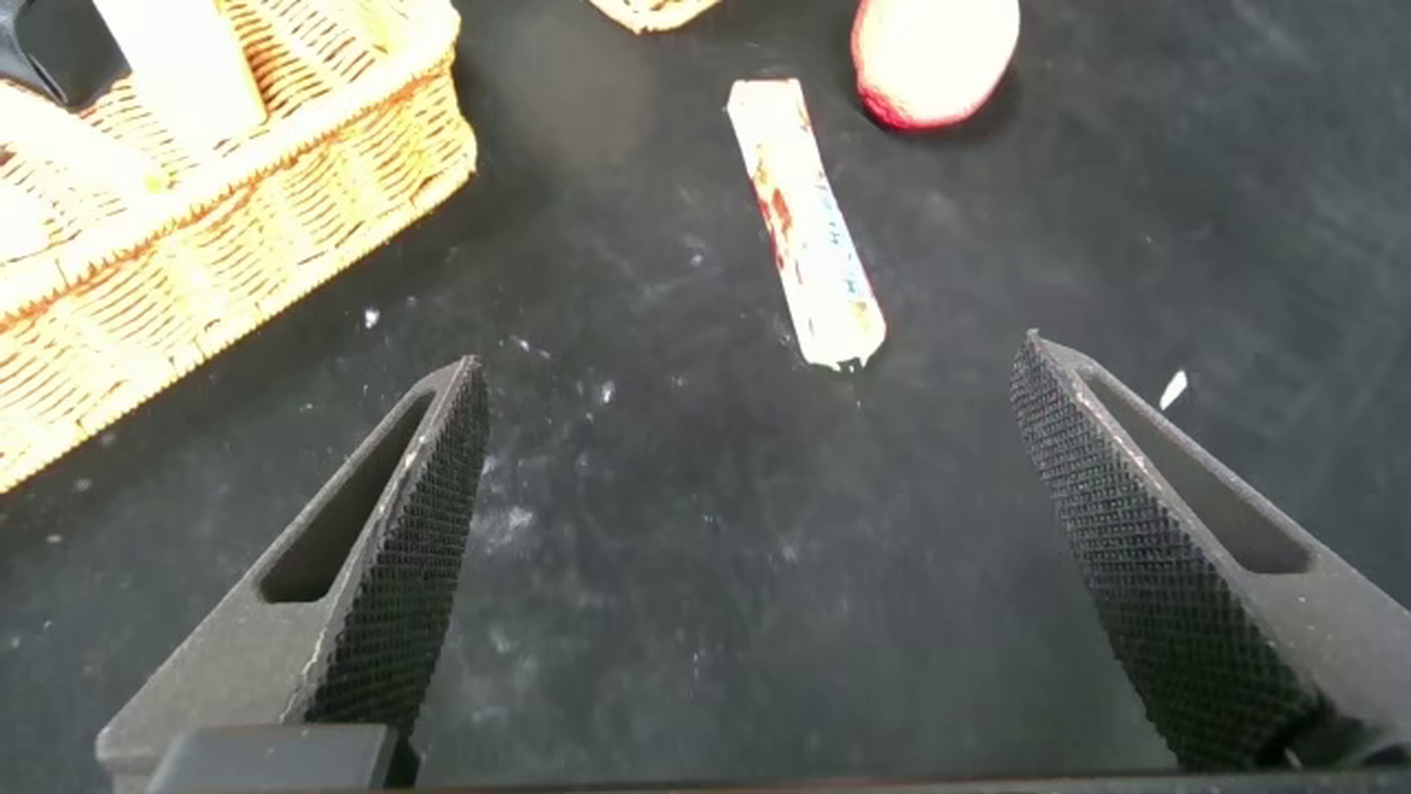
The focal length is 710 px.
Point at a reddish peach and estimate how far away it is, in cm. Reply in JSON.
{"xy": [935, 54], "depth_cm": 28.6}
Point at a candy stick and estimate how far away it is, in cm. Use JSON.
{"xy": [808, 221], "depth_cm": 27.9}
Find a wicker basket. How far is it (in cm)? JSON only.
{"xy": [243, 210], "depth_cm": 21.8}
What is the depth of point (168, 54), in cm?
24.4
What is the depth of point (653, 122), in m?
0.314
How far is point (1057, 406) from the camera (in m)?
0.107
